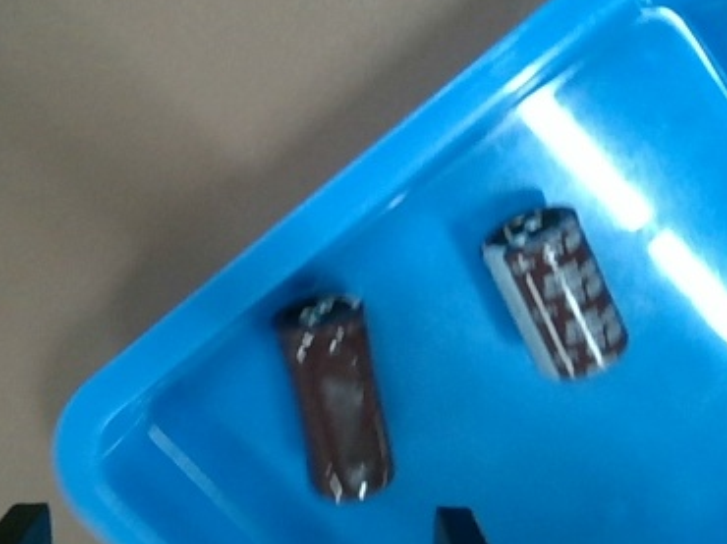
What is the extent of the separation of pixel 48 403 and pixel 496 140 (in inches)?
6.77

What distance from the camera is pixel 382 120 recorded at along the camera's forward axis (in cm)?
23.4

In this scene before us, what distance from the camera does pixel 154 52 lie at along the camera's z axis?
0.726 feet

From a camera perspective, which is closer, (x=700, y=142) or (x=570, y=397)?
(x=700, y=142)

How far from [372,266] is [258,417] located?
0.217 ft

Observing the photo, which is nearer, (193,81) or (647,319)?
(193,81)

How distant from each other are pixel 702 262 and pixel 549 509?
10.0 centimetres

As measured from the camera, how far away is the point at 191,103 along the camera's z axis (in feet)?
0.745

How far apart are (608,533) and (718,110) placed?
150mm

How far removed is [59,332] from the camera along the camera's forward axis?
24.6 centimetres

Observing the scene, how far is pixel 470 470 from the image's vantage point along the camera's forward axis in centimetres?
27.0

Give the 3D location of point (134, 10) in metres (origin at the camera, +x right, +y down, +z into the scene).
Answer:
(-0.067, -0.077, 0.217)

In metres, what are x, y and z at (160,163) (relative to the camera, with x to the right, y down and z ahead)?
(-0.063, -0.034, 0.232)

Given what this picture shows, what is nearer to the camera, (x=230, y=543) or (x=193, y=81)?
(x=193, y=81)

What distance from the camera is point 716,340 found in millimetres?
262

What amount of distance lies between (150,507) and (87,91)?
0.449ft

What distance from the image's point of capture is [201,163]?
23.3cm

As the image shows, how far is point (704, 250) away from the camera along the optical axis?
0.252 meters

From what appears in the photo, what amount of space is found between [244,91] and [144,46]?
0.106ft

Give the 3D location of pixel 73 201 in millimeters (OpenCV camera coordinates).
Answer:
(-92, -22, 233)

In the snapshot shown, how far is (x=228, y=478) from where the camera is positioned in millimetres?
265
